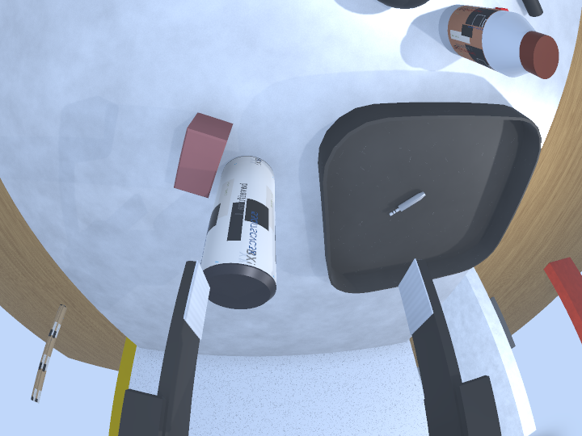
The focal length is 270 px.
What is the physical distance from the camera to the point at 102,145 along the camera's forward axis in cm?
22.2

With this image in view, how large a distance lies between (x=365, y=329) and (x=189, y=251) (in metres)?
0.427

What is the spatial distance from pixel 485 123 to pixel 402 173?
115 mm

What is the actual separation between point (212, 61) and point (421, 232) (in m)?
0.321

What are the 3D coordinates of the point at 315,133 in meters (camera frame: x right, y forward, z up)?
(0.023, 0.236, 0.078)

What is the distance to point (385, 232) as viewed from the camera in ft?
1.079

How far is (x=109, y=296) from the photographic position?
42.3 centimetres

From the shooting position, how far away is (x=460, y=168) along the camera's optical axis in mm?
263

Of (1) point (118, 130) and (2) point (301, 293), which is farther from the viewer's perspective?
(2) point (301, 293)

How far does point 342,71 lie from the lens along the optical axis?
0.643 feet

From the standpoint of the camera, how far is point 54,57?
0.485ft

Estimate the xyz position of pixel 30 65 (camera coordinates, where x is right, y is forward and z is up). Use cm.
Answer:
(-26.4, 14.3, 15.5)

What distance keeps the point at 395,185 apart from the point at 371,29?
0.166 metres

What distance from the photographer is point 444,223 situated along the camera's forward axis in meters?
0.324

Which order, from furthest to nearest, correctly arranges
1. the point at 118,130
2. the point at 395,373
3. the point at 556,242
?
the point at 556,242
the point at 395,373
the point at 118,130

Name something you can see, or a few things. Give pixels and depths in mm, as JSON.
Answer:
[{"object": "plug", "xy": [409, 203], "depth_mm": 287}, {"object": "bottle", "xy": [498, 40], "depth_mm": 107}, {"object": "block", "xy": [201, 154], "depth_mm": 202}, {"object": "tray", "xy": [407, 164], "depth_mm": 259}, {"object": "can", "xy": [242, 236], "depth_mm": 168}]

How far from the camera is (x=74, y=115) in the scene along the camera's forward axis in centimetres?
19.3
